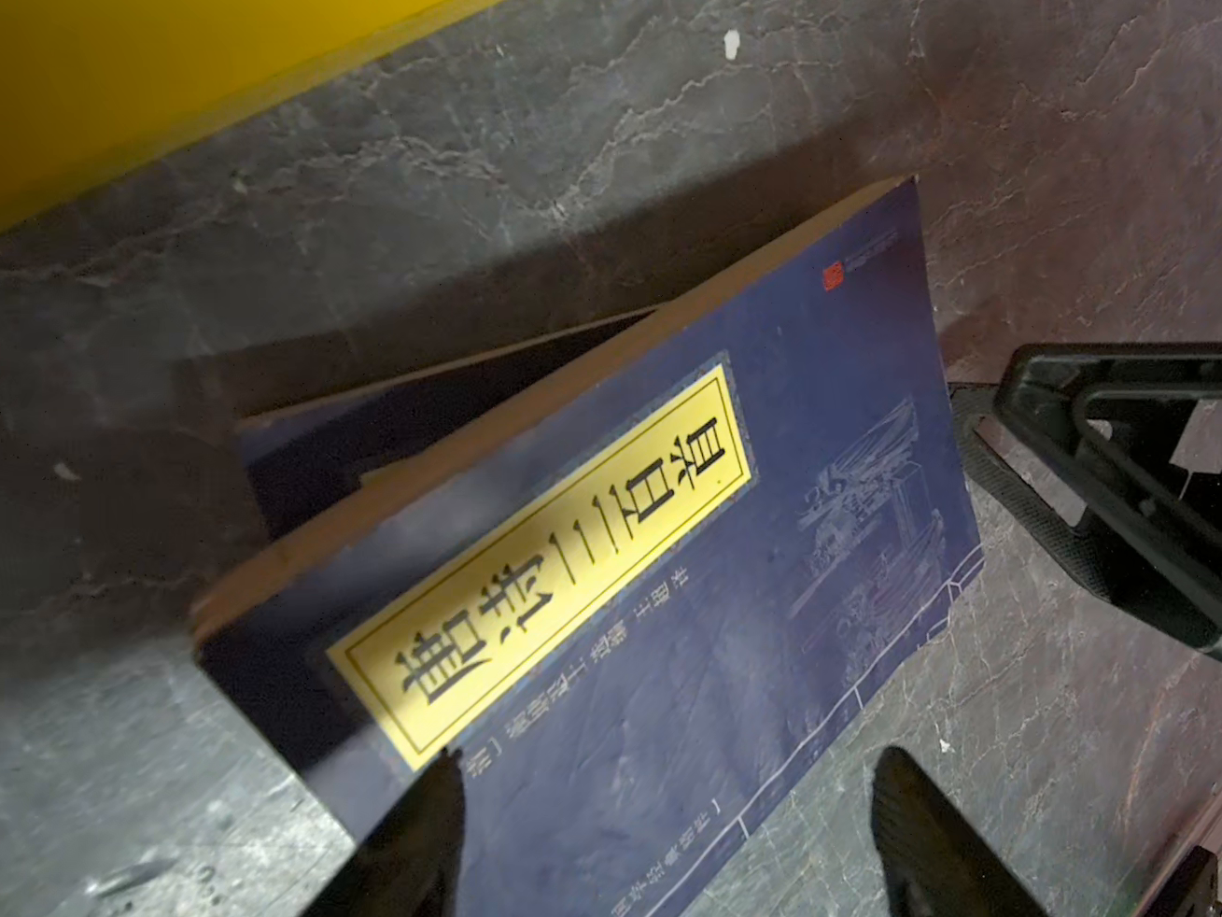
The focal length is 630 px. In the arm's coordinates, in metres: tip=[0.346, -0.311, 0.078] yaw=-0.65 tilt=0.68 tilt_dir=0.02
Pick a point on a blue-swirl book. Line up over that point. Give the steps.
Blue-swirl book: pixel (617, 597)
Going straight down, the gripper lands at: (560, 688)
Offset right in the image ≈ 0.012 m
Offset up in the image ≈ 0.015 m
Image right, in the arm's axes = (cos(yaw), sin(yaw)) = (cos(-0.65), sin(-0.65)) = (0.796, -0.605)
Image up, in the arm's axes = (-sin(yaw), cos(yaw)) = (0.605, 0.796)
Move = offset right × image right + offset up × image up = 0.012 × (0.796, -0.605) + 0.015 × (0.605, 0.796) = (0.019, 0.005) m
Goal = tip + move = (0.346, -0.311) + (0.019, 0.005) = (0.365, -0.306) m
Distance to move = √(0.019² + 0.005²) = 0.01965 m
Already lined up (within 0.02 m)? 0.01965 < 0.02, so yes
